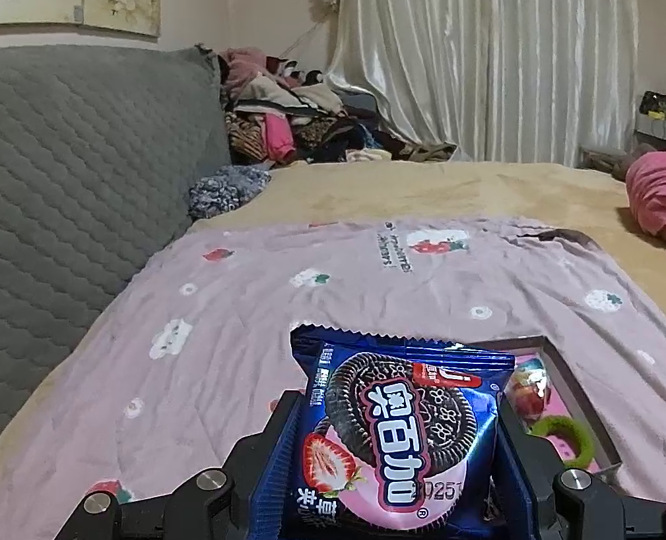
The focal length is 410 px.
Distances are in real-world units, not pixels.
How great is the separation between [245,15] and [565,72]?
222.9 centimetres

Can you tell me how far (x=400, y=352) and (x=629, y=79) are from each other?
340.4 cm

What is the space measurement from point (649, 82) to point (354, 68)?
231.2cm

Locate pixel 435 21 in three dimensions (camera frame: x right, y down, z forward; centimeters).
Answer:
(58.6, -161.2, 221.1)

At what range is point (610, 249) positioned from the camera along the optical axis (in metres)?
0.766

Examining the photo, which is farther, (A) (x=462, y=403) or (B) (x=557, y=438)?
(B) (x=557, y=438)

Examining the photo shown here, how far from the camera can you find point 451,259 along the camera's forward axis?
752 mm

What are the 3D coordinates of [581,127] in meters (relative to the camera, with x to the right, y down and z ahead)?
(1.765, -1.089, 2.458)

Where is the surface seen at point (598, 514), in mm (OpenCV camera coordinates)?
(48, 46, 54)

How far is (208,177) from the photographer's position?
53.13 inches

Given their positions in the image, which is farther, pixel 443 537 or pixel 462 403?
pixel 462 403

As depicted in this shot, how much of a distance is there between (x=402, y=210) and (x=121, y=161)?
75.6 cm

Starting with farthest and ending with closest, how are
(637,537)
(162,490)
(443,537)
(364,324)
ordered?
(364,324)
(162,490)
(443,537)
(637,537)

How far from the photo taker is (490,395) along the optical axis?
10.0cm

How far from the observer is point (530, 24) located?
2159 mm

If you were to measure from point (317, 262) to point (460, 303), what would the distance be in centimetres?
29.4

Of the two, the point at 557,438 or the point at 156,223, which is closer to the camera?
the point at 557,438

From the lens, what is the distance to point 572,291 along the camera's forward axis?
61.2 centimetres

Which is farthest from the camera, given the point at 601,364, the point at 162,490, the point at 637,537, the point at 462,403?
the point at 601,364

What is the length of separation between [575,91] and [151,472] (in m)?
3.128

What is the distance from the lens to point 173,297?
709 mm

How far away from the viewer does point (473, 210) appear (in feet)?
3.463

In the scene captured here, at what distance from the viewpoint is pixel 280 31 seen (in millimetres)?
2357
